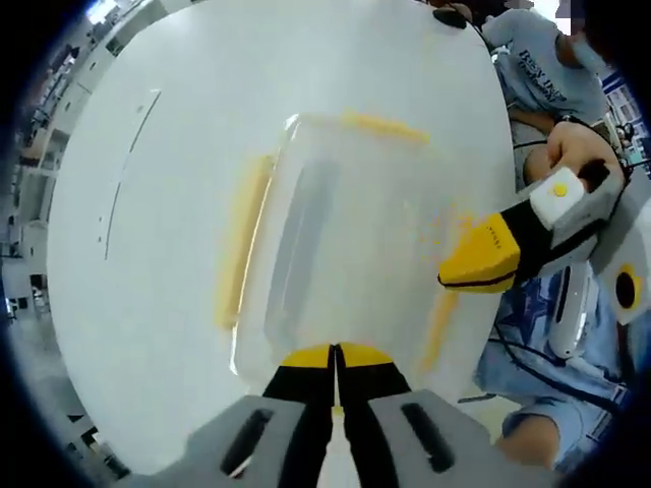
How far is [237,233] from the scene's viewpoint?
0.195m

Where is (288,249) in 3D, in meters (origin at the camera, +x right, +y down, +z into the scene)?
(-0.039, 0.006, 0.195)

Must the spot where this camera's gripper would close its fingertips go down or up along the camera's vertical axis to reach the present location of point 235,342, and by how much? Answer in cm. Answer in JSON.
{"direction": "down", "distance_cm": 5.4}

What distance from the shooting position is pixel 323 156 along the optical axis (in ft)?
0.649

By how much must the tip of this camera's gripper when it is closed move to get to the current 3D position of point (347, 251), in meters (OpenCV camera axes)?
(0.018, -0.042, 0.071)

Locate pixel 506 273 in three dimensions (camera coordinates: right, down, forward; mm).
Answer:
(93, 17, 84)

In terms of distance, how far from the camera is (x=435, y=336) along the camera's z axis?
0.193 meters

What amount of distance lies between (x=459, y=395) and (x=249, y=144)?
39.8cm

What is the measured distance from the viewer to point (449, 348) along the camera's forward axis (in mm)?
192

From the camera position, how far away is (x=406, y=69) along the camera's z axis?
203mm

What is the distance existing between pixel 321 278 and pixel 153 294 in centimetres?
21.5

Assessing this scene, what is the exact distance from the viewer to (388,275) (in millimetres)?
194

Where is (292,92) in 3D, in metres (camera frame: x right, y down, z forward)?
(-0.044, -0.174, 0.201)

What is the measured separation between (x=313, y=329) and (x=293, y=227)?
0.099m

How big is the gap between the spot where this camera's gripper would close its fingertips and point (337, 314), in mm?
71

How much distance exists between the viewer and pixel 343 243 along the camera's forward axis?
0.640 ft

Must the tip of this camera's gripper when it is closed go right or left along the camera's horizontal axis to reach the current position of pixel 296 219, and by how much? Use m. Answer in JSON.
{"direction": "left", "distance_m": 0.029}

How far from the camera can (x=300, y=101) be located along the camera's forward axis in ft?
0.657

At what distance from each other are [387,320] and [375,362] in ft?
0.392

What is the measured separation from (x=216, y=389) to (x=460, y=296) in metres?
0.305

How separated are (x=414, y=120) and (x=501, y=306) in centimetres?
24.7

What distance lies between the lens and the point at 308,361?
8.5 cm
